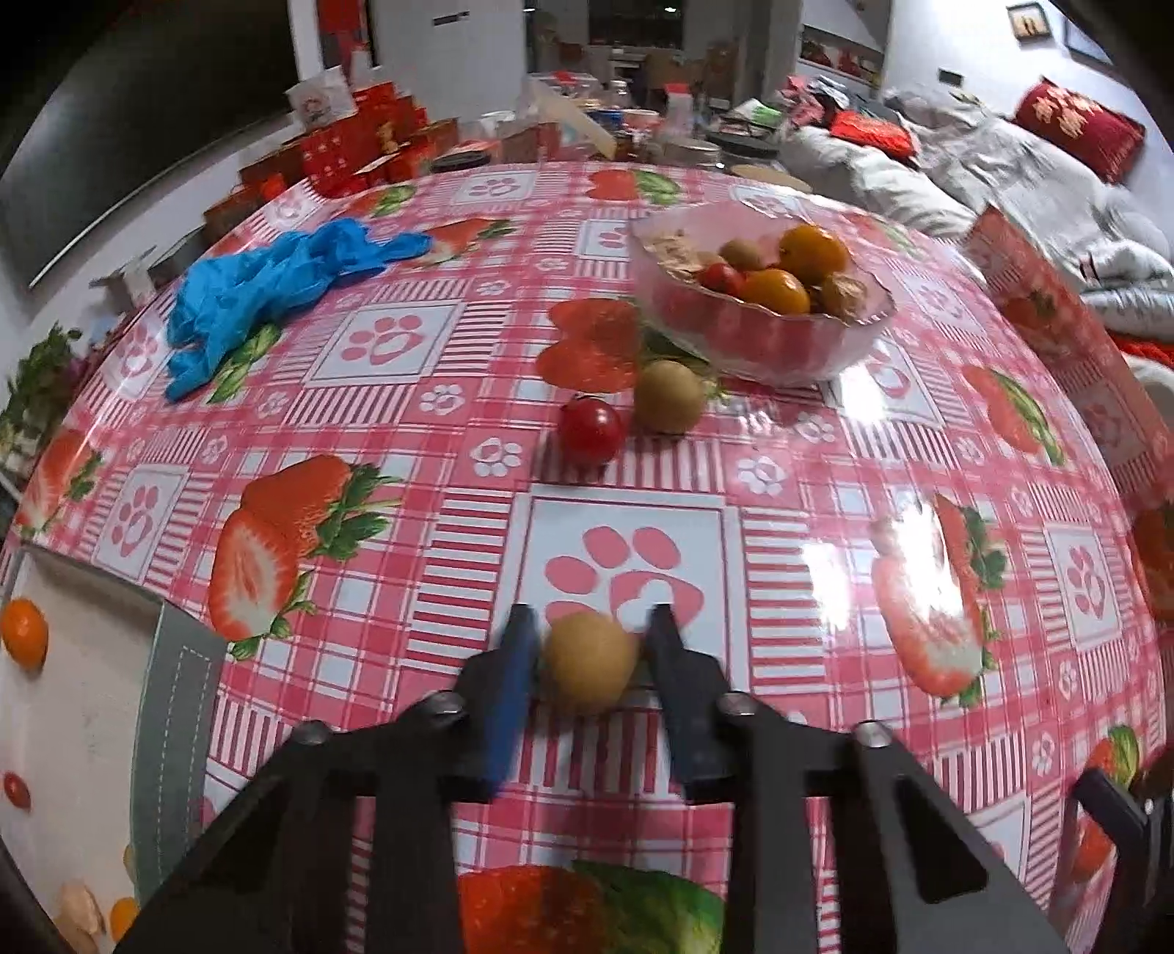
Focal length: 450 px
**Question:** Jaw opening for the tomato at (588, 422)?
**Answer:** 2.2 cm.

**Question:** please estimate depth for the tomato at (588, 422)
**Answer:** 14.7 cm.

